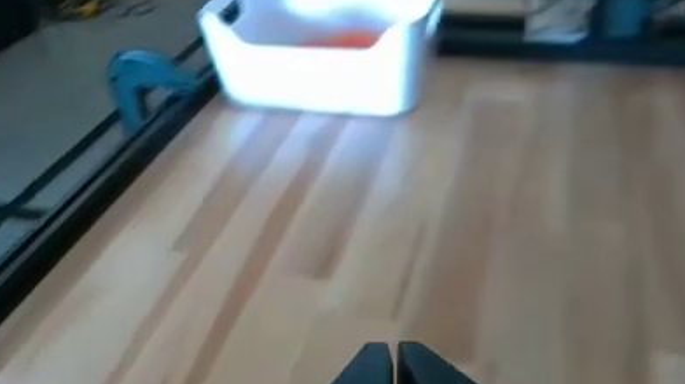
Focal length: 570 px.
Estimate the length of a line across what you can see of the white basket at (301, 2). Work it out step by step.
Real size ≈ 18.9 cm
Edges: (204, 37), (428, 40)
Apparent size = √((428 - 204)² + (40 - 37)²) = 224 px
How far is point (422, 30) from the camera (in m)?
0.442
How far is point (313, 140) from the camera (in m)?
0.465
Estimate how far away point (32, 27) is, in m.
3.259
